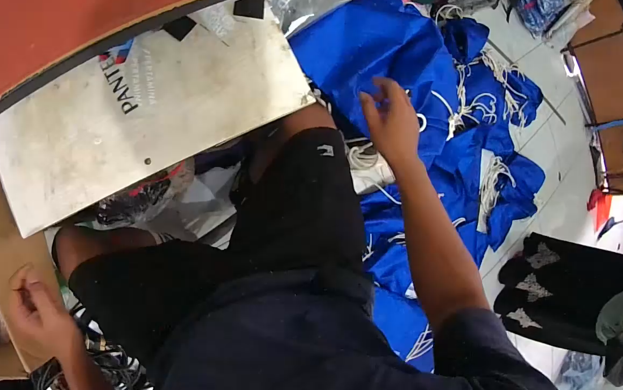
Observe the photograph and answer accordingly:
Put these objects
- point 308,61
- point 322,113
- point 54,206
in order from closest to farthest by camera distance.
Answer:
1. point 54,206
2. point 308,61
3. point 322,113

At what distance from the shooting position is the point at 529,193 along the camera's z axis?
59.95 inches

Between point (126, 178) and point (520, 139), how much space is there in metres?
1.804

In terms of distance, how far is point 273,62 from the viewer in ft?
1.421

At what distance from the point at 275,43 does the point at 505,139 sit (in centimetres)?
140.8

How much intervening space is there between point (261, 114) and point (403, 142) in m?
0.202

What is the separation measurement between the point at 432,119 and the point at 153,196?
1.959ft

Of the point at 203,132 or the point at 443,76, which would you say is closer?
the point at 203,132

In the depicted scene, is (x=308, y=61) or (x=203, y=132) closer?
(x=203, y=132)

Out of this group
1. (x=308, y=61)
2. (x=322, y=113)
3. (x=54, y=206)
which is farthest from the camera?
(x=322, y=113)

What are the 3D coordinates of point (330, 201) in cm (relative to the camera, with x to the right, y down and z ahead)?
(2.9, 1.1, 53.0)

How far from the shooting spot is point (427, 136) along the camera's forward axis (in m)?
0.644

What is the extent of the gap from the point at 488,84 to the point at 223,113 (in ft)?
4.151

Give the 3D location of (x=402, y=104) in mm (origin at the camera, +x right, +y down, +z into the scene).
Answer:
(139, -133, 475)

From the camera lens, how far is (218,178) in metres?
0.979

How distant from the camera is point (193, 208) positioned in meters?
1.016

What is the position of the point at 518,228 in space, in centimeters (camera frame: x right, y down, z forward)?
(110.2, 20.1, 151.2)

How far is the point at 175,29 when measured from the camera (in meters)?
0.381

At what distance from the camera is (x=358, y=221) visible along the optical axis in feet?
1.818

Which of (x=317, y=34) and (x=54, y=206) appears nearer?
(x=54, y=206)

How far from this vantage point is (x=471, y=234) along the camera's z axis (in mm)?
1322

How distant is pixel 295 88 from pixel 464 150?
0.939m

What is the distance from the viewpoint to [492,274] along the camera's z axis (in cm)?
144.4
